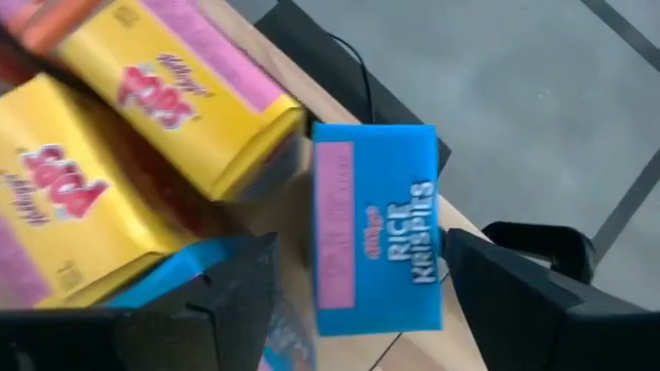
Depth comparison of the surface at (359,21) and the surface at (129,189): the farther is the surface at (359,21).
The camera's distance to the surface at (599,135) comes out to 1.210 m.
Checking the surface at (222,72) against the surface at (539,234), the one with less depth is the surface at (222,72).
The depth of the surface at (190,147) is 0.105 m.
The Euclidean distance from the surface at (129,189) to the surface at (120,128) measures 0.031 m.
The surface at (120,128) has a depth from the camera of 0.124 m.
